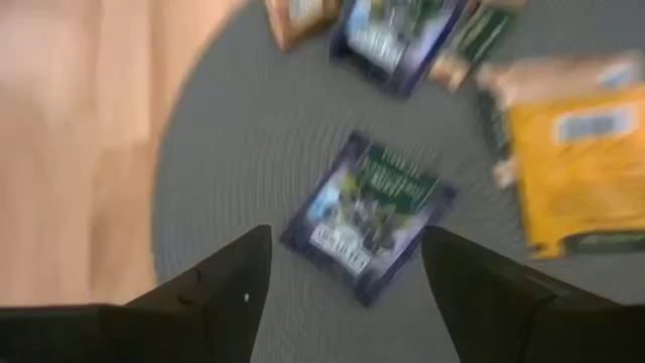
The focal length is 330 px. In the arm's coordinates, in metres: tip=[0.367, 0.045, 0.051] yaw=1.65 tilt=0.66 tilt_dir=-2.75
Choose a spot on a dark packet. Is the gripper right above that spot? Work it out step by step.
Dark packet: pixel (368, 216)
Spot straight below the gripper: (368, 250)
Offset right in the picture ≈ 0.000 m
Offset up in the picture ≈ 0.018 m
Picture right, in the arm's axes = (cos(yaw), sin(yaw)) = (cos(1.65), sin(1.65)) = (-0.079, 0.997)
Picture up, in the arm's axes = (-sin(yaw), cos(yaw)) = (-0.997, -0.079)
Move = offset right × picture right + offset up × picture up = 0.000 × (-0.079, 0.997) + 0.018 × (-0.997, -0.079) = (-0.018, -0.001) m
Target = tip + move = (0.367, 0.045) + (-0.018, -0.001) = (0.349, 0.044) m
Distance to move = √((-0.018)² + (-0.001)²) = 0.018 m
Lined up (within 0.02 m)? 0.018 < 0.02, so yes
